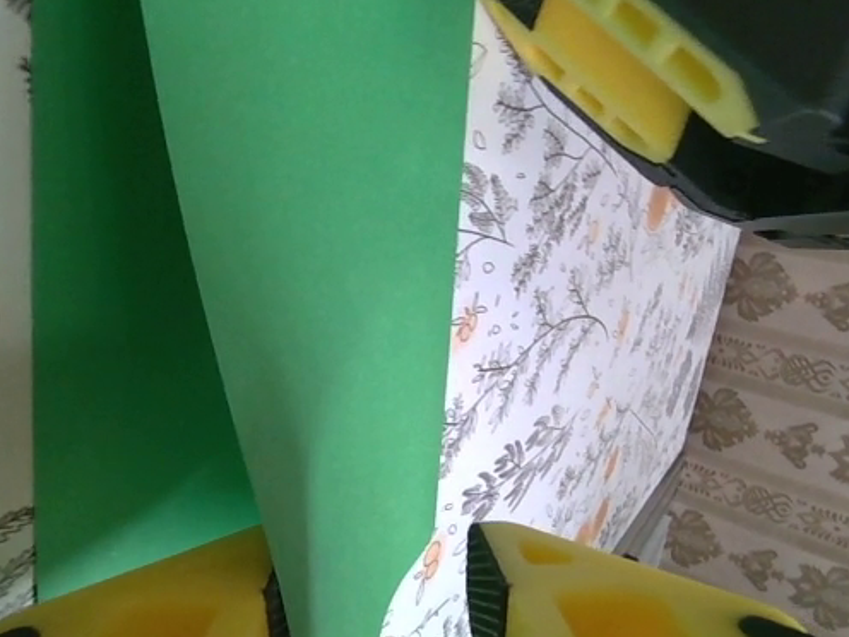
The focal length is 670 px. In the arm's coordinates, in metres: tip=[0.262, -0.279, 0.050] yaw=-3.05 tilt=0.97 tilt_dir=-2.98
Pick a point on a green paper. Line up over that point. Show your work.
Green paper: at (310, 14)
Where the gripper would land: (209, 465)
Offset right in the picture ~ 0.033 m
Offset up in the picture ~ 0.070 m
Picture right, in the arm's axes = (cos(yaw), sin(yaw)) = (cos(-3.05), sin(-3.05)) = (-0.996, -0.091)
Picture up, in the arm's axes = (-sin(yaw), cos(yaw)) = (0.091, -0.996)
Move = offset right * picture right + offset up * picture up = 0.033 * (-0.996, -0.091) + 0.070 * (0.091, -0.996) = (-0.026, -0.073) m
Target = tip + move = (0.262, -0.279) + (-0.026, -0.073) = (0.236, -0.352) m
Distance to move = sqrt((-0.026)**2 + (-0.073)**2) = 0.077 m
Lined up already (within 0.02 m)? 0.077 >= 0.02, so no
